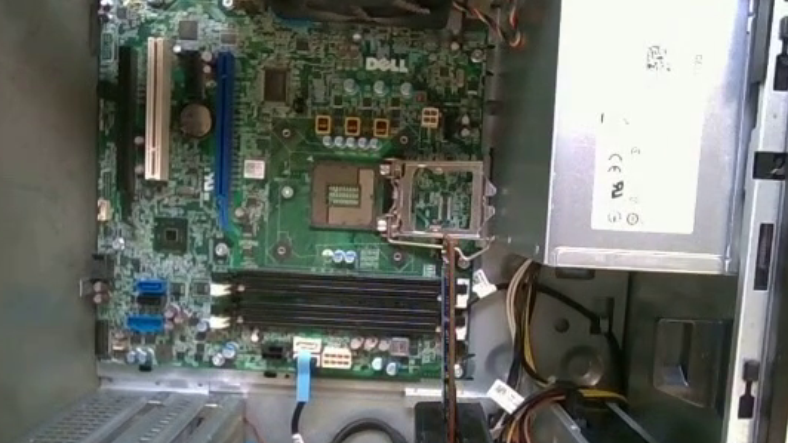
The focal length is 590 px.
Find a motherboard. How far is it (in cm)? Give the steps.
Pixel: (292, 166)
Edges: (98, 173), (488, 194)
Span in pixels = √((488 − 98)² + (194 − 173)²) = 391 px
Physical span ≈ 24.8 cm
Depth = focal length × physical span ÷ span in pixels = 590 × 24.8 ÷ 391 = 37.4 cm
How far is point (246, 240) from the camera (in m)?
0.378
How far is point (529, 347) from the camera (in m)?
0.390
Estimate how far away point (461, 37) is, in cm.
36.9
